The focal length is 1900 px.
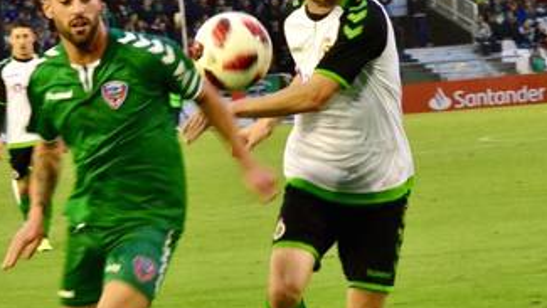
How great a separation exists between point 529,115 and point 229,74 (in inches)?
1441

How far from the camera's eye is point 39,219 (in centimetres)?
821

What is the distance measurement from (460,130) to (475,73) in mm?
15160

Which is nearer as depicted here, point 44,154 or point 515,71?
point 44,154

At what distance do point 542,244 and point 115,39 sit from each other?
31.7 feet

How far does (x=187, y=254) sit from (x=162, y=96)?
10.4 meters

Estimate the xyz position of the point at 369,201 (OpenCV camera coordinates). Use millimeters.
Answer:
(437, 215, 8683)

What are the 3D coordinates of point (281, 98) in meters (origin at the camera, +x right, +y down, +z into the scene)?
(0.04, -0.25, 8.44)

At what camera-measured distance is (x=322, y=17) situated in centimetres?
881

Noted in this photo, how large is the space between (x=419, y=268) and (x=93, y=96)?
332 inches

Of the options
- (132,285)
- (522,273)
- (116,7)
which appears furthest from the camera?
(116,7)

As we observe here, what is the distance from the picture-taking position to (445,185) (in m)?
25.5

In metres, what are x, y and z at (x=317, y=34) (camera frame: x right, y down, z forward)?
(0.20, -0.55, 8.79)

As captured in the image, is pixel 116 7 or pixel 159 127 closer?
pixel 159 127

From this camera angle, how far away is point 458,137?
37.6 metres

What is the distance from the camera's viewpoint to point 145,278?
305 inches

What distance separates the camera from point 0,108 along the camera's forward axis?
2294cm

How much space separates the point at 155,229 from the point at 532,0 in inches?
1985

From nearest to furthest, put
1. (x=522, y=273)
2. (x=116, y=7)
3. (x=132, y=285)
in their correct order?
1. (x=132, y=285)
2. (x=522, y=273)
3. (x=116, y=7)

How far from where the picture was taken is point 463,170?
28152mm

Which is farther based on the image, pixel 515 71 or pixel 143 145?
pixel 515 71

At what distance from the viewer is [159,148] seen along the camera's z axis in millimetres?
8115

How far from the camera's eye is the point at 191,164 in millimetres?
34877
